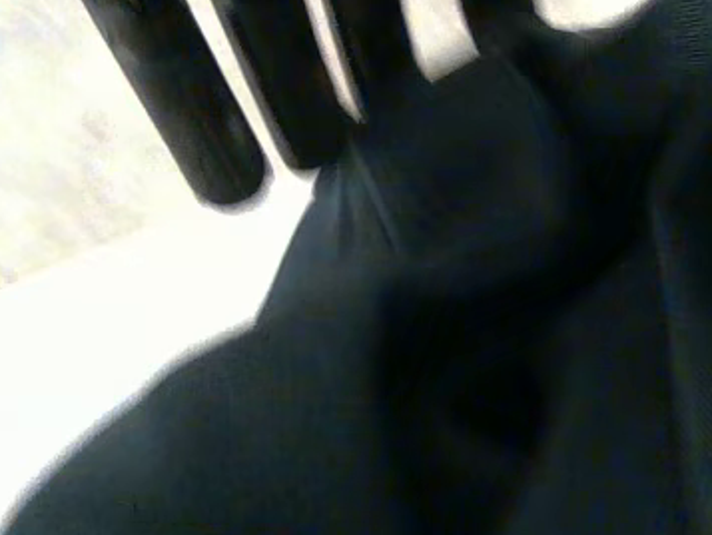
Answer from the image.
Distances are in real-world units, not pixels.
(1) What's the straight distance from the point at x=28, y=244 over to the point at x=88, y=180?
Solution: 7.3 centimetres
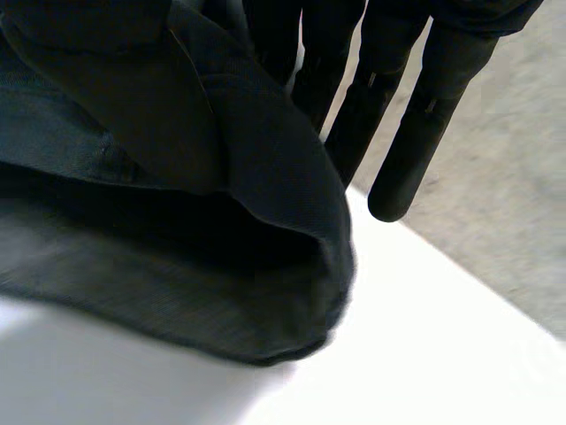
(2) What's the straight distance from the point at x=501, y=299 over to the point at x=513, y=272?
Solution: 4.4 centimetres
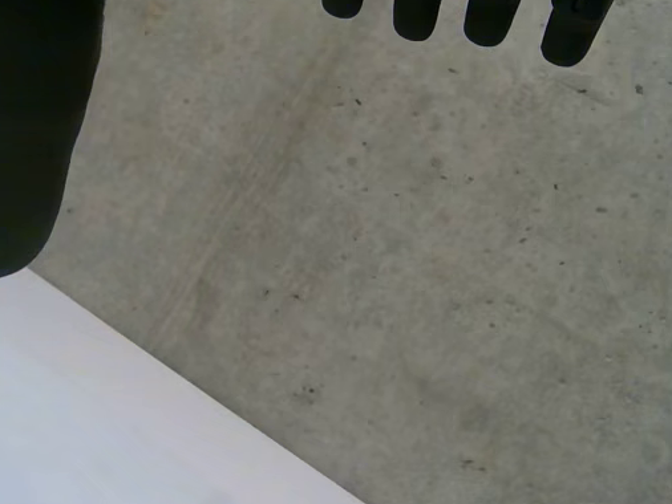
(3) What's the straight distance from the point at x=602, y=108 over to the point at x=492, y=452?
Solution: 43.2 centimetres
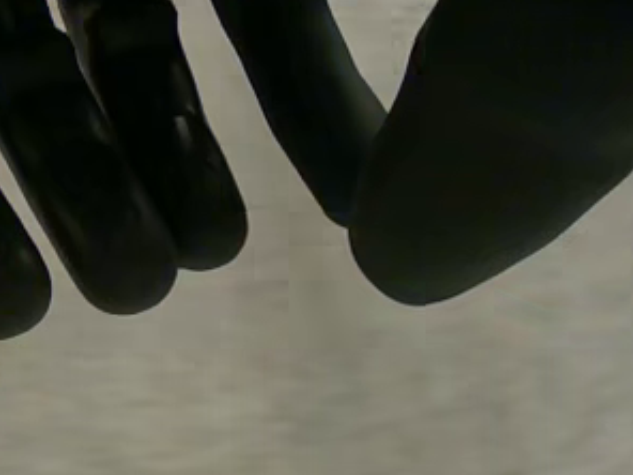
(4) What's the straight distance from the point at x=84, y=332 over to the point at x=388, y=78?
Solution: 33.5 centimetres
